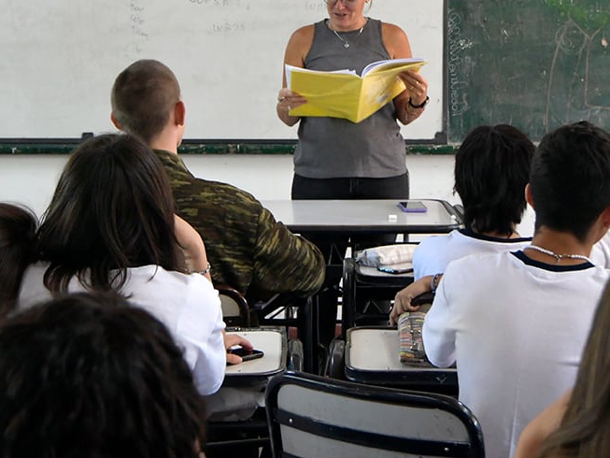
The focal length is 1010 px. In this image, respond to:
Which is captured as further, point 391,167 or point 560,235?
point 391,167

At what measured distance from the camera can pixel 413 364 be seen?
90.0 inches

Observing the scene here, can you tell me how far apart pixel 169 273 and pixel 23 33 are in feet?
10.9

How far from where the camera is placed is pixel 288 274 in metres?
2.90

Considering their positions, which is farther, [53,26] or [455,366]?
[53,26]

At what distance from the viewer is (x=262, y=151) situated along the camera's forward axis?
4970 millimetres

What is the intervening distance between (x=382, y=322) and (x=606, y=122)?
6.73ft

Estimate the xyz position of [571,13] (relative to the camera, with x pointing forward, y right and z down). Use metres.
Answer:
(4.75, 1.25, -1.02)

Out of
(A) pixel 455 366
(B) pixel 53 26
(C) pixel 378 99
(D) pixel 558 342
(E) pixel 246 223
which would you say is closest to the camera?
(D) pixel 558 342

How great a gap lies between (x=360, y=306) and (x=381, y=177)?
78 cm

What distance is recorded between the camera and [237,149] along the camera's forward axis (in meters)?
4.97

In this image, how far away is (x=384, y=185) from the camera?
13.6 feet

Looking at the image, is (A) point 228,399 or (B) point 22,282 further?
(A) point 228,399

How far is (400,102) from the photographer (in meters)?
3.94

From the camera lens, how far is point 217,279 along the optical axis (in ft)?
9.42

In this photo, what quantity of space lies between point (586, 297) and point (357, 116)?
77.0 inches

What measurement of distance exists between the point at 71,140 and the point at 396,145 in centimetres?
176

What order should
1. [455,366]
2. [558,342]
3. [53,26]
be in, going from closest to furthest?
[558,342], [455,366], [53,26]

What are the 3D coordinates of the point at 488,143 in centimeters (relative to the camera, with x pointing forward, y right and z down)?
(251, 45, -21)

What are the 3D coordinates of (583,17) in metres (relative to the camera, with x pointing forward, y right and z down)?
(4.75, 1.31, -1.00)

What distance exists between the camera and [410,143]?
194 inches

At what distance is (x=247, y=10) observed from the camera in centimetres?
484

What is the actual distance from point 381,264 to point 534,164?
1.17 metres
